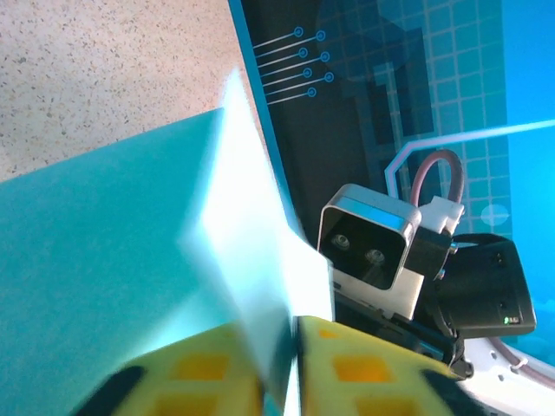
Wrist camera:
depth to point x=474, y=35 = 534 mm.
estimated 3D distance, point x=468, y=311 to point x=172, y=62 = 423 mm.
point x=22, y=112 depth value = 266 mm.
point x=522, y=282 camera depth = 205 mm.
